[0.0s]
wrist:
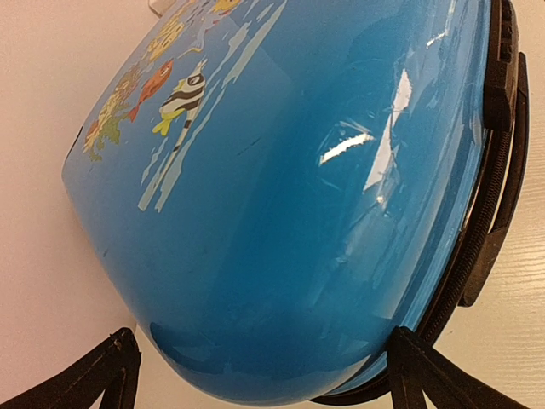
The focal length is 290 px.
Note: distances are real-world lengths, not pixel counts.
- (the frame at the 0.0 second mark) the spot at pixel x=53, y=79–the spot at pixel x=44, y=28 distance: 10.6cm
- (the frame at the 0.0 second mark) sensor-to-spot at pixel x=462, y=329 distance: 19.1cm
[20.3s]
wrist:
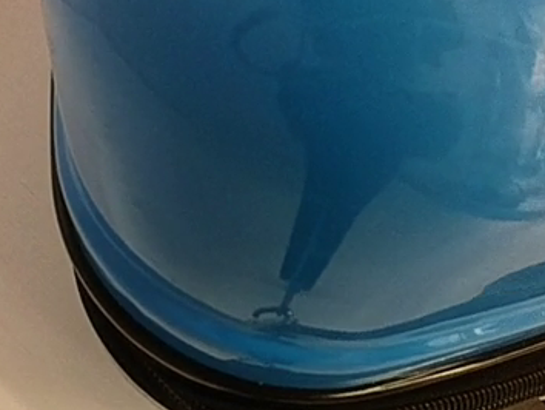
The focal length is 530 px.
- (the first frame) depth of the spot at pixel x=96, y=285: 41.9cm
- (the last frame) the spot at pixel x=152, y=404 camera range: 22.4cm
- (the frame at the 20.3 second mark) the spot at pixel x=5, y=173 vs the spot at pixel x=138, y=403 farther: the spot at pixel x=5, y=173
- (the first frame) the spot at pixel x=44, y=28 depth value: 34.9cm
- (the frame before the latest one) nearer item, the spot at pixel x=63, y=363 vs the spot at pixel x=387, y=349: the spot at pixel x=387, y=349
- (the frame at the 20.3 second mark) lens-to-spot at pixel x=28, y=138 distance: 28.6cm
